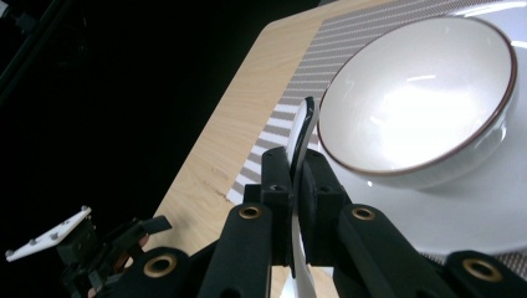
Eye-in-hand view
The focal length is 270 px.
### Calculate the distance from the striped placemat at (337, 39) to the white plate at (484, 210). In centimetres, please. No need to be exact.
27 cm

